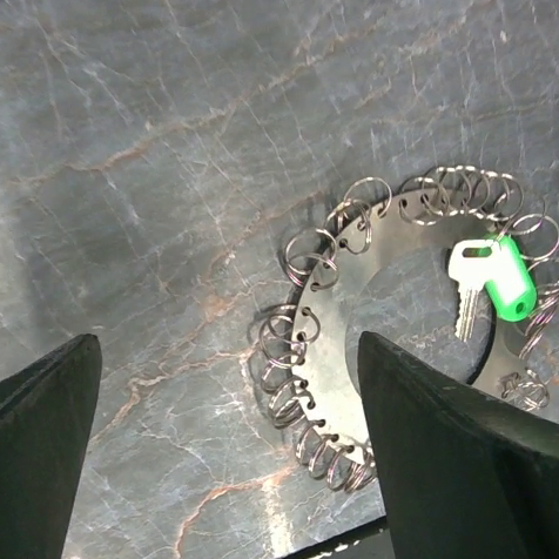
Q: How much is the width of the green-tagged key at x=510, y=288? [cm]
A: Best guess: 2.4 cm.
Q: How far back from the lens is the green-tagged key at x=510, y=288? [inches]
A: It's roughly 9.8 in from the lens.
